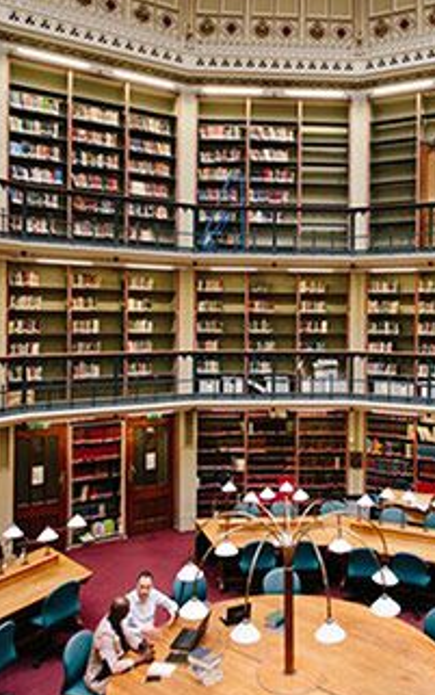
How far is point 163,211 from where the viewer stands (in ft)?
32.8

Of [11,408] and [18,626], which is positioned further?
[11,408]

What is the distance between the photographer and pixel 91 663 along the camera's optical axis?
494 centimetres

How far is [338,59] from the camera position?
32.1ft

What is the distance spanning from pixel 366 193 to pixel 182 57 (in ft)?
12.1

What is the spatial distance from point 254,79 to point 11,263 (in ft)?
15.7

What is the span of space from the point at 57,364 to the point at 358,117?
20.2 feet

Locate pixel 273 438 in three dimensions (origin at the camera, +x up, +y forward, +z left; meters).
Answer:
(-1.46, 9.91, -0.93)

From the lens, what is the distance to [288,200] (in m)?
9.98

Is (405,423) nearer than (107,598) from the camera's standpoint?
No

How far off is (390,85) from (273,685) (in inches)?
343

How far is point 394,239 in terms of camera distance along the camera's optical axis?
31.7 ft

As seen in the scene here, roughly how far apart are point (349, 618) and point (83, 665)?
2.26m

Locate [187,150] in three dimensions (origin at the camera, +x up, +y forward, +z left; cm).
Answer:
(319, 990, 46)

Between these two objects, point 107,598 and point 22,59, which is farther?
point 22,59

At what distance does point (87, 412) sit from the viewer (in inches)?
357

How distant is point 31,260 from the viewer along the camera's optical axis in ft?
29.7

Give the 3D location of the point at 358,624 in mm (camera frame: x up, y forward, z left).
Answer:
(-2394, 5270, -1229)

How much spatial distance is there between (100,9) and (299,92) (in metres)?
3.28

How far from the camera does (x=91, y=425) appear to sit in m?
9.48

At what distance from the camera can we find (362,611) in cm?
555
